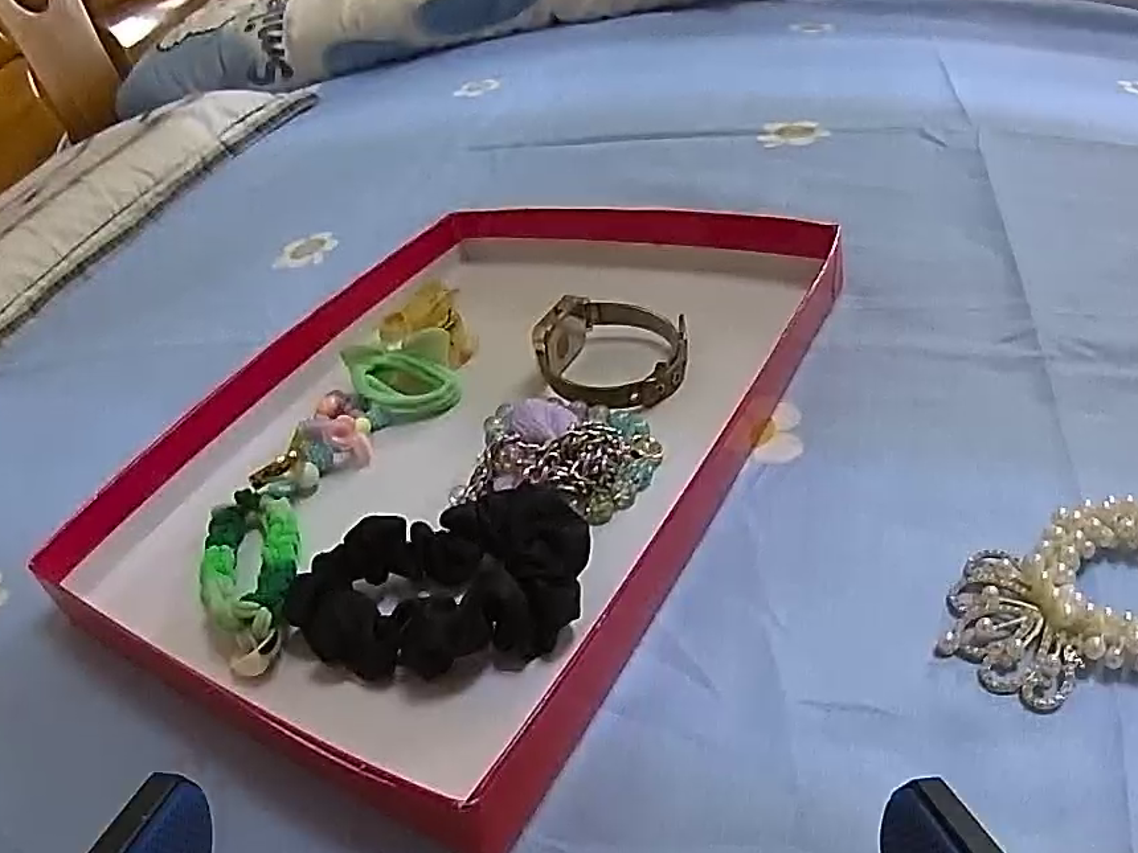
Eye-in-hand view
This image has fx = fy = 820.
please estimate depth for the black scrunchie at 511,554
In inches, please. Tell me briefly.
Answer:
The depth of the black scrunchie at 511,554 is 8.8 inches.
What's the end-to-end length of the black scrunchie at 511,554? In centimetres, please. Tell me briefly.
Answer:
The longest measurement of the black scrunchie at 511,554 is around 8.8 centimetres.
